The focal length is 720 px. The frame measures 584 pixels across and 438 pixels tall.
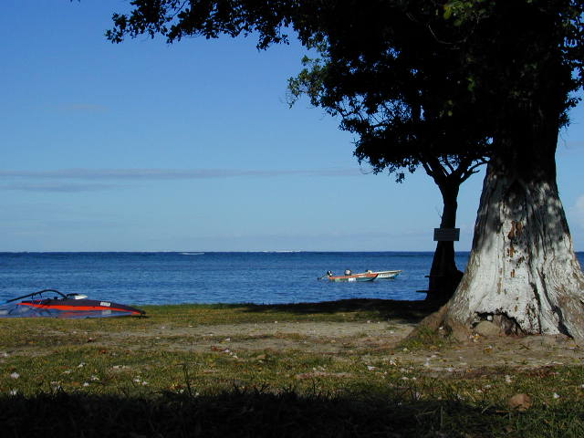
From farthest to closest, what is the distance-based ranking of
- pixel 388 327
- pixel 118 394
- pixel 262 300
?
pixel 262 300 > pixel 388 327 > pixel 118 394

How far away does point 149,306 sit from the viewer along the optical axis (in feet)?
101

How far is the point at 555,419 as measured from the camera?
5.77 metres

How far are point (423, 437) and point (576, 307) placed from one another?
32.2 ft

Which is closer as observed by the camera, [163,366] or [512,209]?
[163,366]

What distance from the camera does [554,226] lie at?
47.4 feet

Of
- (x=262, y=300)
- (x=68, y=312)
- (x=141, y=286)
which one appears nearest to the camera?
(x=68, y=312)

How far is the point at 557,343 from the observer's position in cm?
1308

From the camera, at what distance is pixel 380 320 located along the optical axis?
20.2 m

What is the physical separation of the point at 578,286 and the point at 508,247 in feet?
4.97

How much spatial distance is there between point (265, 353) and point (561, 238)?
6.60 meters

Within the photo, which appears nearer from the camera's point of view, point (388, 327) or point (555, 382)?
point (555, 382)

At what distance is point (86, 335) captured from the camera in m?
16.8

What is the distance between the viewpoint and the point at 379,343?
48.2 feet

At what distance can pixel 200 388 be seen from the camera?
823 centimetres

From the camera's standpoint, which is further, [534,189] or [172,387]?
[534,189]

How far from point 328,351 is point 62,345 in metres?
5.60

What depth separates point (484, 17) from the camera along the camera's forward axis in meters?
12.5

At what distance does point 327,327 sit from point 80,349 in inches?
272

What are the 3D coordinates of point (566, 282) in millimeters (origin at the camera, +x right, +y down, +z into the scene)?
(5352, 1238, 14094)

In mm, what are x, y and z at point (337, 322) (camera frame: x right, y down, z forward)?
(1237, 2837, 19781)

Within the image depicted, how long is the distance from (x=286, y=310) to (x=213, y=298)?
1282 inches

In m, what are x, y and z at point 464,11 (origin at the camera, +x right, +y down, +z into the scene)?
(2.90, -3.49, 12.12)
